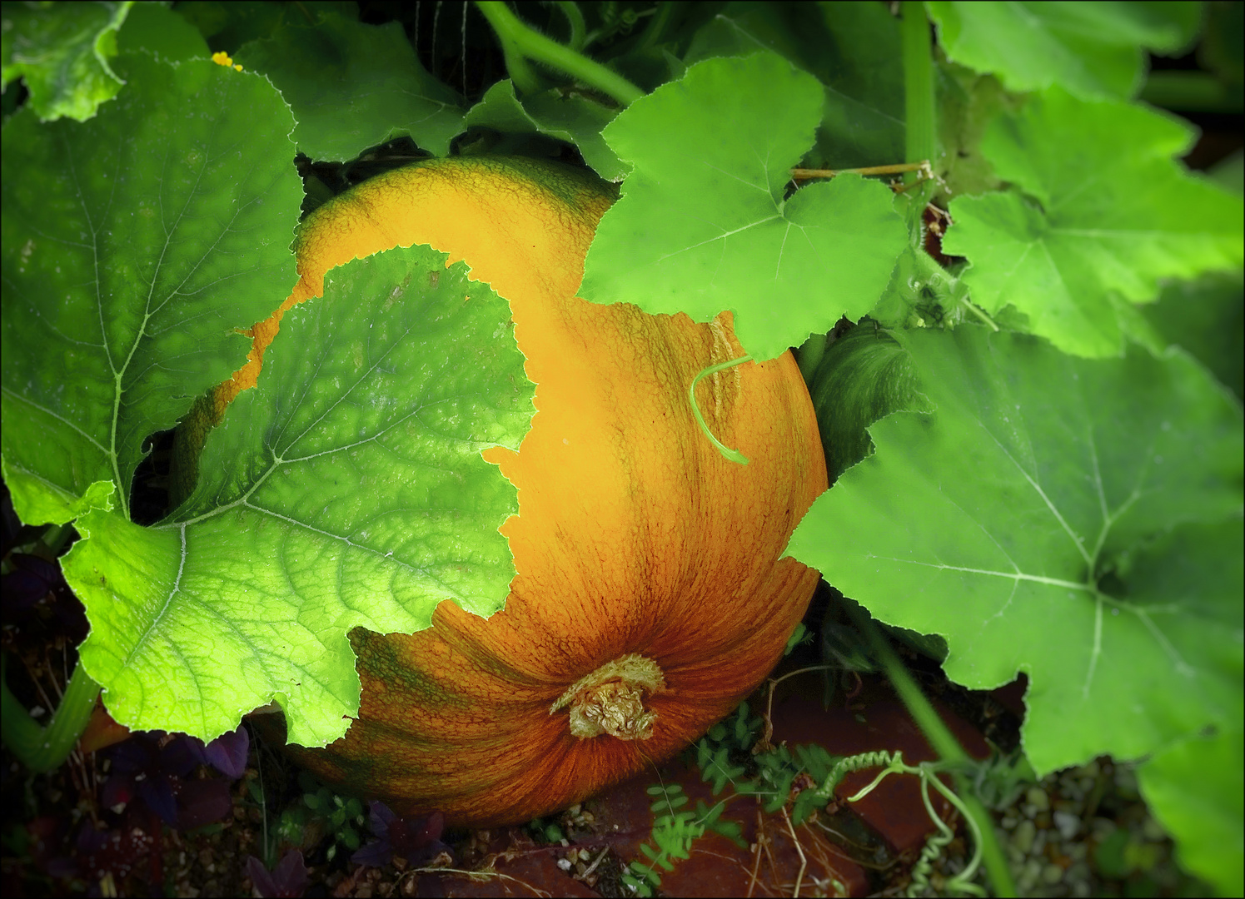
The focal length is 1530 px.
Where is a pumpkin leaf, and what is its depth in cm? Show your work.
Pixel: (317, 509)
Endpoints: (131, 725), (497, 299)
Apparent span = sqrt((497 - 131)^2 + (725 - 299)^2) = 562 px
True span ≈ 27.4 cm
Depth = focal length * true span / apparent span = 1530 * 27.4 / 562 = 74.6 cm
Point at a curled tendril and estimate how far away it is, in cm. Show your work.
Pixel: (701, 419)
Endpoints: (711, 365), (722, 454)
Apparent span = sqrt((722 - 711)^2 + (454 - 365)^2) = 90 px
True span ≈ 4.7 cm
Depth = focal length * true span / apparent span = 1530 * 4.7 / 90 = 79.9 cm
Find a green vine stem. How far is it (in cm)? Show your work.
Pixel: (943, 751)
Endpoints: (855, 607), (1015, 893)
Apparent span = sqrt((1015 - 855)^2 + (893 - 607)^2) = 328 px
True span ≈ 16.8 cm
Depth = focal length * true span / apparent span = 1530 * 16.8 / 328 = 78.4 cm
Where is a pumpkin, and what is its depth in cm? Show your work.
Pixel: (588, 521)
Endpoints: (568, 167), (578, 800)
Apparent span = sqrt((578 - 568)^2 + (800 - 167)^2) = 633 px
True span ≈ 34.1 cm
Depth = focal length * true span / apparent span = 1530 * 34.1 / 633 = 82.4 cm
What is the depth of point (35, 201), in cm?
69.9
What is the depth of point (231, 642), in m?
0.72
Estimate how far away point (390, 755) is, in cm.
83.8
